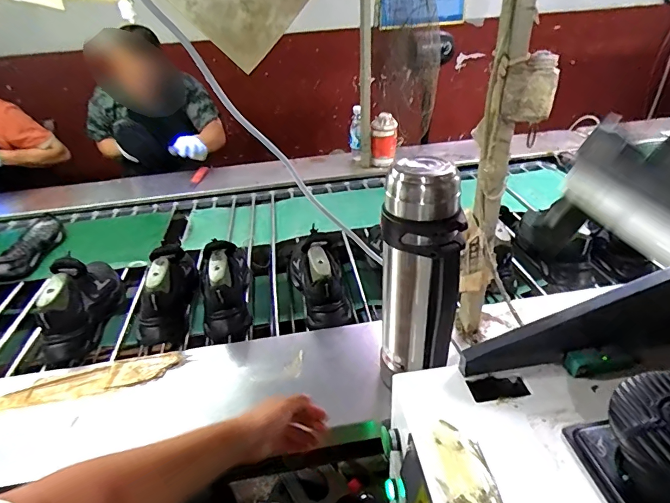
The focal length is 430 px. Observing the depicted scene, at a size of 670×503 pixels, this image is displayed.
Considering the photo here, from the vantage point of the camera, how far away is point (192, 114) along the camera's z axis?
1719 millimetres

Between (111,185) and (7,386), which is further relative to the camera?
(111,185)

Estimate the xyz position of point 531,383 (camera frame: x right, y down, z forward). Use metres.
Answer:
(0.267, 0.179, 0.581)

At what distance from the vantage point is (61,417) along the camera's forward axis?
2.476 ft

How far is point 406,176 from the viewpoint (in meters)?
0.570

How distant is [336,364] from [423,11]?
1.727 m

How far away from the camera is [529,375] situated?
1.935 feet

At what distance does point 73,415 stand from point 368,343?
0.543m

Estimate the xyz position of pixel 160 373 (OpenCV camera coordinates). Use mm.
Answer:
(-328, 231, 804)

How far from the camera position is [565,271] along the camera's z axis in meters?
1.011

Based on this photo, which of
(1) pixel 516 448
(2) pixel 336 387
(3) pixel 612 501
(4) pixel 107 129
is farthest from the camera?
(4) pixel 107 129

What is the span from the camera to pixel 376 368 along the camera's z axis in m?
0.772

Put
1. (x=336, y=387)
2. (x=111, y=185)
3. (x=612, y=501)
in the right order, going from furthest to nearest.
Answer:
(x=111, y=185) > (x=336, y=387) > (x=612, y=501)

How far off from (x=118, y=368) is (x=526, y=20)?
902 mm

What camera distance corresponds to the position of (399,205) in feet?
1.964

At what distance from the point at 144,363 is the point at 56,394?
0.154 metres

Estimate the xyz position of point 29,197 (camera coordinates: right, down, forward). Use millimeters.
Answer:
(-1071, -189, 1492)

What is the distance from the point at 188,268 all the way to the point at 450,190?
69.1cm

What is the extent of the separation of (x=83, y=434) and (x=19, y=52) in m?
1.970

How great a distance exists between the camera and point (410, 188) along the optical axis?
0.577 metres

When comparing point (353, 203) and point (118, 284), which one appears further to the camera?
point (353, 203)

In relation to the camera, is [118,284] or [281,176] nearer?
[118,284]

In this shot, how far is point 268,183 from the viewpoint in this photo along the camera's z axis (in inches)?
59.57
